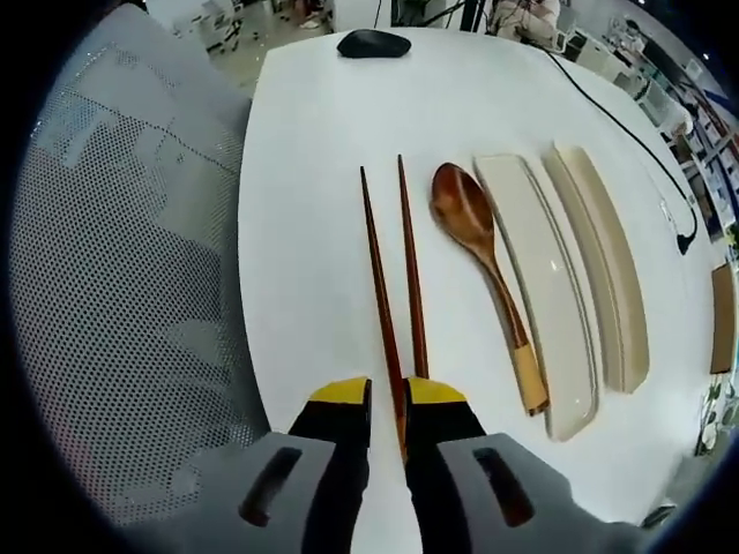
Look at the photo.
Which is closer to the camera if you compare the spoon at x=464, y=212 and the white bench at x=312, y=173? spoon
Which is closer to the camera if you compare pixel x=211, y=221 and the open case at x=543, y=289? open case at x=543, y=289
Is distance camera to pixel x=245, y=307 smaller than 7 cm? nope
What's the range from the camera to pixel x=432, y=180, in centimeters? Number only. 16.1
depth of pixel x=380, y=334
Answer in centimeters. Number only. 14.3
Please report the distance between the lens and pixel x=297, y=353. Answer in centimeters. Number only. 13.9
